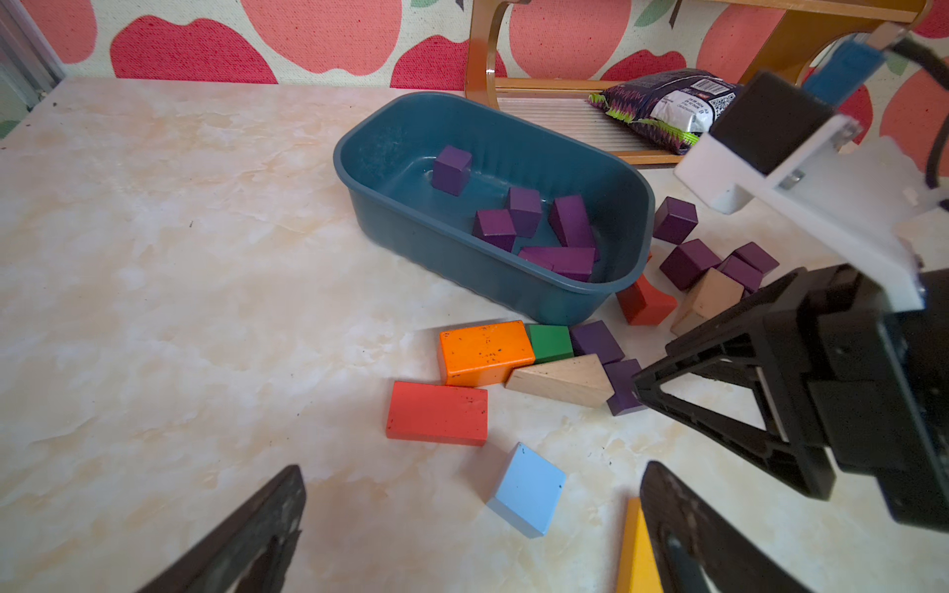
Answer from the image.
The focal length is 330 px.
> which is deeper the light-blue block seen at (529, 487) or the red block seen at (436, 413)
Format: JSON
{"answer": "red block"}
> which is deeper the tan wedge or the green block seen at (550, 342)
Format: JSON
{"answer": "green block"}
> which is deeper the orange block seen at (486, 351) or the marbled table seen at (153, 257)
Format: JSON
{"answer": "marbled table"}
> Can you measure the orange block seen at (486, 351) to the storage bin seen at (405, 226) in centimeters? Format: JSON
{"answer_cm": 10.2}
